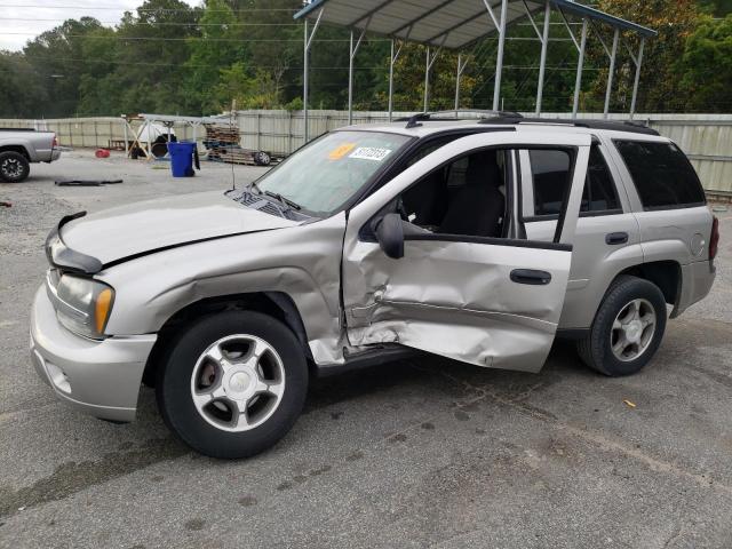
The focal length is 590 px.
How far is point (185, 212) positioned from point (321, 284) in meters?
0.97

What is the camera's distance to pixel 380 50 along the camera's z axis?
51.6 meters

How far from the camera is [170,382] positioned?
280 cm

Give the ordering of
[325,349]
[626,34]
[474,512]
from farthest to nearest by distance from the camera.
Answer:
[626,34], [325,349], [474,512]

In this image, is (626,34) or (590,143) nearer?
(590,143)

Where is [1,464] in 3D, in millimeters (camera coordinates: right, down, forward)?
(-1824, 954, 2967)

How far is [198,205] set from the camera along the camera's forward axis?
367 cm

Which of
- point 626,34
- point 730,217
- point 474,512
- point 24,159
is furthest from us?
point 626,34

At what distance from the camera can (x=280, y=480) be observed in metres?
2.91

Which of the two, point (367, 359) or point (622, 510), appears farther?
point (367, 359)

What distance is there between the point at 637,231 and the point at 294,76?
6509 centimetres

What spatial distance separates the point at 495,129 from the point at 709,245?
2.20 meters

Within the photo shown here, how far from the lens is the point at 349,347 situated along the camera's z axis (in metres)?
3.31

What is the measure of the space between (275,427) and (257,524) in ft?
1.89

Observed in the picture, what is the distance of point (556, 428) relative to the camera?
11.6 feet

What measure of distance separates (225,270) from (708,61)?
33350 mm

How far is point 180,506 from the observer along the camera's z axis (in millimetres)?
2693

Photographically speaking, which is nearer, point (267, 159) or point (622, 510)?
point (622, 510)

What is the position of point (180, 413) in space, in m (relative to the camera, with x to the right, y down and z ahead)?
(-0.89, 0.67, 2.85)

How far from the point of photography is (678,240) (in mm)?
4371

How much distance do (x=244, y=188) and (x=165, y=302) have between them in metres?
1.78

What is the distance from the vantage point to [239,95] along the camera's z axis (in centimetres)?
6156

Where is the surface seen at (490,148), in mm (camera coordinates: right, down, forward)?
(746, -760, 3562)
